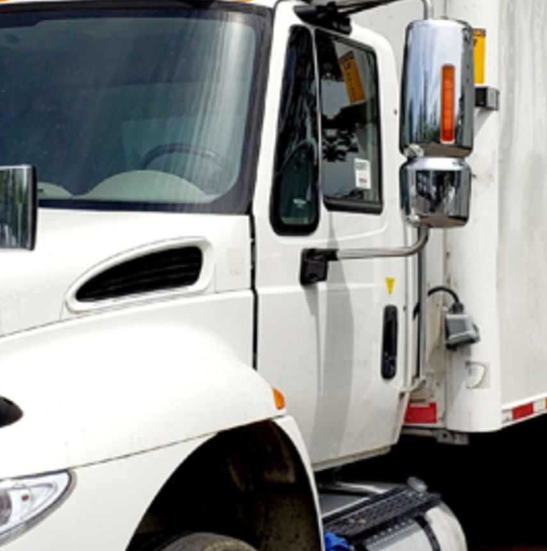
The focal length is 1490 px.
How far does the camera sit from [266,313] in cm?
465

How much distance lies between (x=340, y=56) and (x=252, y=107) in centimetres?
71

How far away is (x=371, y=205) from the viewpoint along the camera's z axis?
5370 mm

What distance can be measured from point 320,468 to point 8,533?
2206 mm

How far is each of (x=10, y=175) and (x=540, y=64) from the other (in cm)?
395

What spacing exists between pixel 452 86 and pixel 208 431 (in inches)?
55.1

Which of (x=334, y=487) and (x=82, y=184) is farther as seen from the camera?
(x=334, y=487)

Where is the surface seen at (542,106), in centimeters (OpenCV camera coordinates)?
(122, -77, 684)

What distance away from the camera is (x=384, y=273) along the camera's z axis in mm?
5494

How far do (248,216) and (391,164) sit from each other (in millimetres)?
1135

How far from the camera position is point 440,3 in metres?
6.02

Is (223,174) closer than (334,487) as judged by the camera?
Yes

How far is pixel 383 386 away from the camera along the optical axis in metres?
5.54

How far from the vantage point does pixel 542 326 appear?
6728 millimetres

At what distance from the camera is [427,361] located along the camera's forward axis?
596cm

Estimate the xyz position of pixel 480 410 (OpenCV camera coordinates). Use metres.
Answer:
(0.82, 0.54, 5.97)

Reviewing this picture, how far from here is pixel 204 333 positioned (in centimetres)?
431

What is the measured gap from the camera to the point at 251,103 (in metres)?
4.67

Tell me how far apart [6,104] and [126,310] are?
1038 mm

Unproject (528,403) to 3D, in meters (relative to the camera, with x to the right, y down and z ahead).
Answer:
(1.09, 0.55, 6.46)
